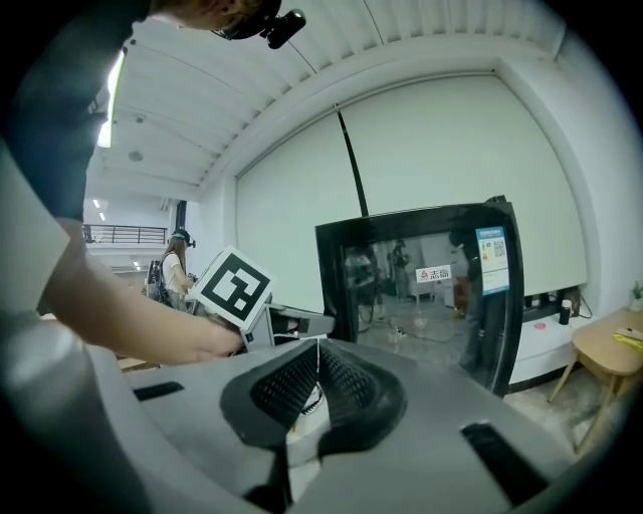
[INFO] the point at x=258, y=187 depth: 164.0 cm.
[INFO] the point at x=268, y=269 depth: 160.5 cm.
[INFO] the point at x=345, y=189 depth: 114.3 cm.
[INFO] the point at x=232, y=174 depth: 181.5 cm.
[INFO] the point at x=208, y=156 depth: 161.2 cm.
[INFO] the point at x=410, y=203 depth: 92.7 cm.
